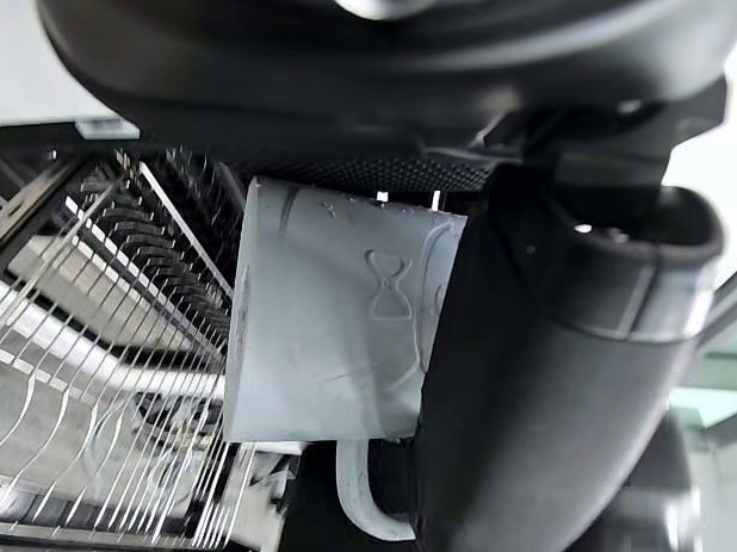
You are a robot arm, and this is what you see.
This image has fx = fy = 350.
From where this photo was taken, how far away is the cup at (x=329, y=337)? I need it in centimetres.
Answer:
Looks like 8.1 centimetres.
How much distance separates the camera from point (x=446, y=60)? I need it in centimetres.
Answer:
Somewhere near 4.2 centimetres.
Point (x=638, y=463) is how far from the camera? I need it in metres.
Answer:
0.071 metres from the camera.
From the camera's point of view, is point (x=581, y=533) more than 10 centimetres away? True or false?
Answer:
false
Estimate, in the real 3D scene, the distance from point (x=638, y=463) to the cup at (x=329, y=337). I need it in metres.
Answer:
The distance is about 0.071 metres.
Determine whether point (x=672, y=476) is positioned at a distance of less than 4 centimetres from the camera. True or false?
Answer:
false
